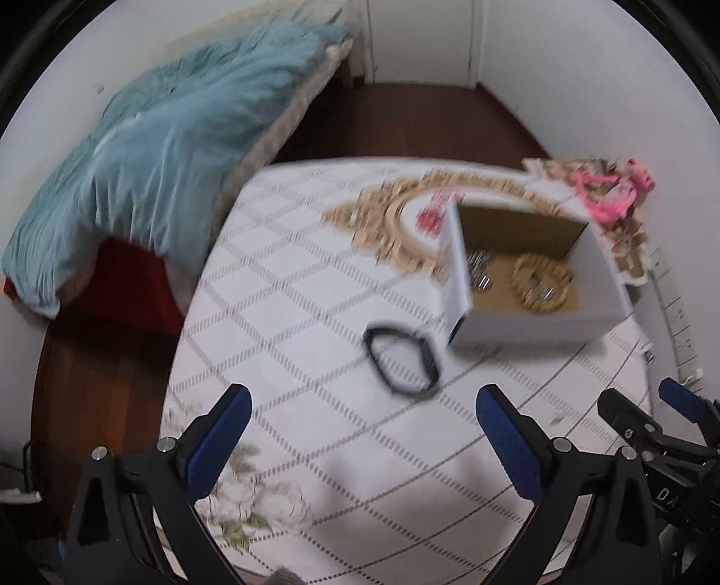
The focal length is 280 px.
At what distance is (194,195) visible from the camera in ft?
0.962

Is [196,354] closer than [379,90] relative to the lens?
Yes

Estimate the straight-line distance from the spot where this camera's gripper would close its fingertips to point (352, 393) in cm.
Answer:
11.0

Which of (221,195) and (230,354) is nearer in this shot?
(230,354)

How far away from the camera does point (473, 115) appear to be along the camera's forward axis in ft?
4.459

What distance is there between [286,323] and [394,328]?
10.7 centimetres

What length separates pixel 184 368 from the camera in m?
0.252

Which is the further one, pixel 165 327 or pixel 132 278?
pixel 165 327

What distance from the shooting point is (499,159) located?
1110 mm

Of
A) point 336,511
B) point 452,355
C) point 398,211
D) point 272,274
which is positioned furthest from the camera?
point 398,211

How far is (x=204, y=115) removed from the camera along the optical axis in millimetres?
299

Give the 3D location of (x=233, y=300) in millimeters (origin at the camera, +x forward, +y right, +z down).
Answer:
(287, -144, -7)

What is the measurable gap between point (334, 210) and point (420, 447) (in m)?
0.288

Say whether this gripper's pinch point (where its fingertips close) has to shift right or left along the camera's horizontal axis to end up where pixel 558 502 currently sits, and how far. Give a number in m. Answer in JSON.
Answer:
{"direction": "right", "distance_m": 0.046}

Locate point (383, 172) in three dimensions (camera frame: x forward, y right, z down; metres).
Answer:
(0.372, 0.032, -0.197)

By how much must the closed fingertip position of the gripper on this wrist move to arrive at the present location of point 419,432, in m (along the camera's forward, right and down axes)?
(0.081, 0.049, 0.071)

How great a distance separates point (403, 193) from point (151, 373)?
93.7 centimetres

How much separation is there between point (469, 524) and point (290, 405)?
194mm

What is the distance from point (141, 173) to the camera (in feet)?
0.801

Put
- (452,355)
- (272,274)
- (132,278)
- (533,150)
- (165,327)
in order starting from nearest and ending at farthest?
(452,355) → (272,274) → (132,278) → (165,327) → (533,150)

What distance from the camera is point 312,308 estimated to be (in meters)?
0.274

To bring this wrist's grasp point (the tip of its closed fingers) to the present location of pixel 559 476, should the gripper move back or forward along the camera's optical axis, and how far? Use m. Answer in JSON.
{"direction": "back", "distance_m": 0.082}

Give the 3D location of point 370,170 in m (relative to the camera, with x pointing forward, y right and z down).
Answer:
(0.376, 0.013, -0.201)

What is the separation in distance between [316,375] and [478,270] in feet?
0.650

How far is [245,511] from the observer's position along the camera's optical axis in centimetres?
18.2

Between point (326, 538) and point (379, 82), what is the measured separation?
256.0cm

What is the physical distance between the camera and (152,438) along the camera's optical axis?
621mm
